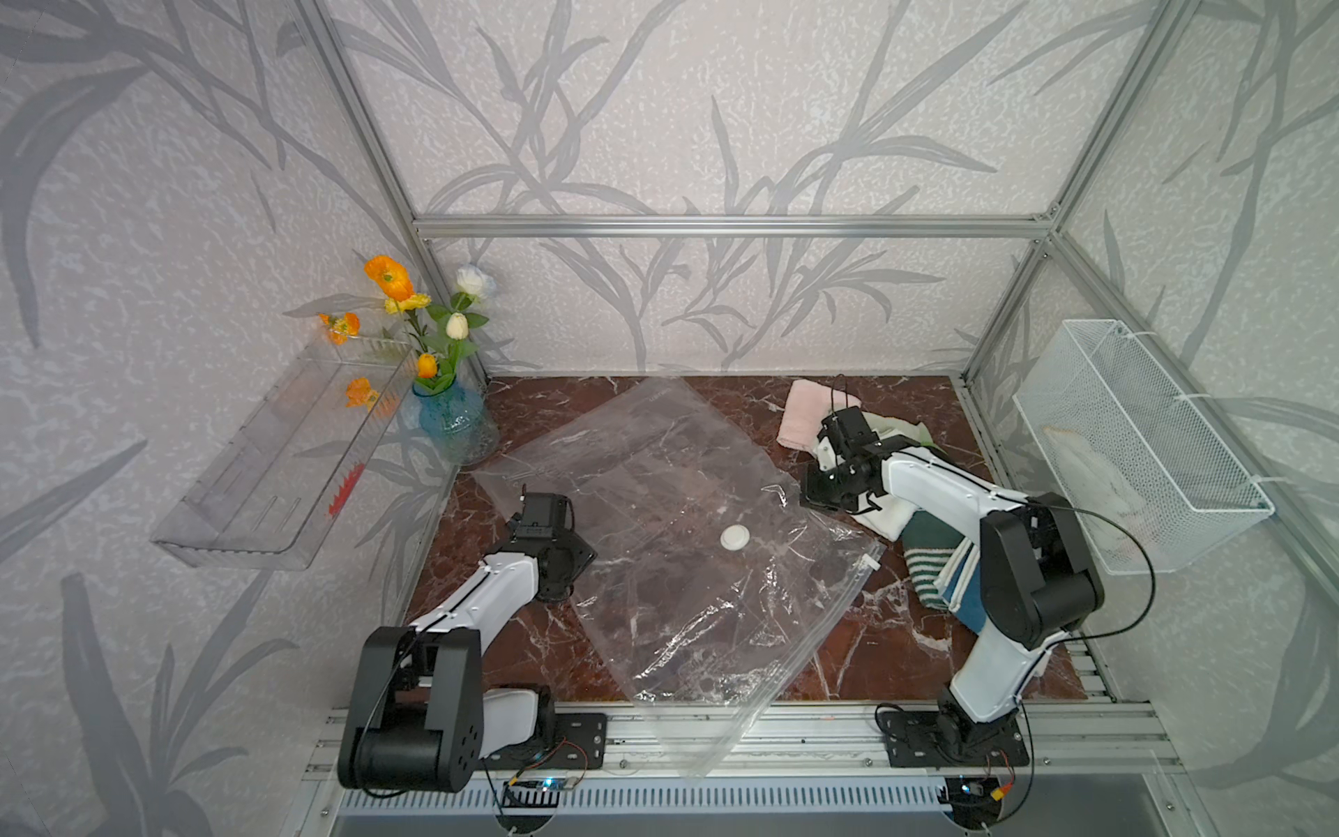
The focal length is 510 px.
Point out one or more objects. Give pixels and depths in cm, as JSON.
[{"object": "orange white artificial flowers", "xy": [443, 329], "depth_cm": 91.1}, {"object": "blue glass vase", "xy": [454, 420], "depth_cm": 98.6}]
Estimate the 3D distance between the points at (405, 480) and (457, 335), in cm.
30.6
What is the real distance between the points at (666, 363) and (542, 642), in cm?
66.9
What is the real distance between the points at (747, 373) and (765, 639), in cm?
63.7
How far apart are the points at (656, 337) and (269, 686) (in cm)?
88.2
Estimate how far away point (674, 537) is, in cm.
96.7
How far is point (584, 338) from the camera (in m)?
1.196
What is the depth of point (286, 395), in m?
0.696
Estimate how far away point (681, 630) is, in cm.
84.4
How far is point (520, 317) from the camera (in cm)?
114.4
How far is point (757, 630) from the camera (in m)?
0.836
